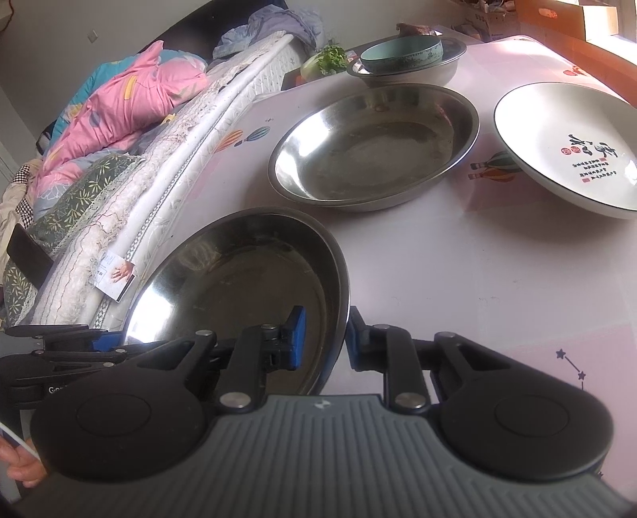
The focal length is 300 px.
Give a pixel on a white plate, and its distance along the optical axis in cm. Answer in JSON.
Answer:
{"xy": [569, 148], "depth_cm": 17.7}

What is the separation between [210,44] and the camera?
148.7cm

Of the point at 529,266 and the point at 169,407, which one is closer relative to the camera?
the point at 169,407

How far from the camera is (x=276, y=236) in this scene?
19.2 cm

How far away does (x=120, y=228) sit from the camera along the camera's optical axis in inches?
14.51

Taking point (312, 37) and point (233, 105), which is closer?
point (233, 105)

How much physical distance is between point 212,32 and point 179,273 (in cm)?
192.1

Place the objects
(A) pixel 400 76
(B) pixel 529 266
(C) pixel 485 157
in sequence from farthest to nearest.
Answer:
(A) pixel 400 76 > (C) pixel 485 157 > (B) pixel 529 266

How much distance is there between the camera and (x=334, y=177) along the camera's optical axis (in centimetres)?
27.4

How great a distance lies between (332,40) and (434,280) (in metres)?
1.85

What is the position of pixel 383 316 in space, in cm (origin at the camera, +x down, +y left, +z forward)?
(4.4, -3.7, 17.4)

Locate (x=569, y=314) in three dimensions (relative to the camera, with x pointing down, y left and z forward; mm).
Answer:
(40, -139, 121)

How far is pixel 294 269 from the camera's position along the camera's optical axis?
0.18 m

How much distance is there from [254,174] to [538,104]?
1.059 feet

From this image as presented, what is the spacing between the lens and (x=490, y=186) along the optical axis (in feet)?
0.65

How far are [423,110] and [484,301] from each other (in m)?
0.20

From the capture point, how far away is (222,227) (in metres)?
0.20

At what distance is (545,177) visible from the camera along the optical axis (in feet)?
0.47
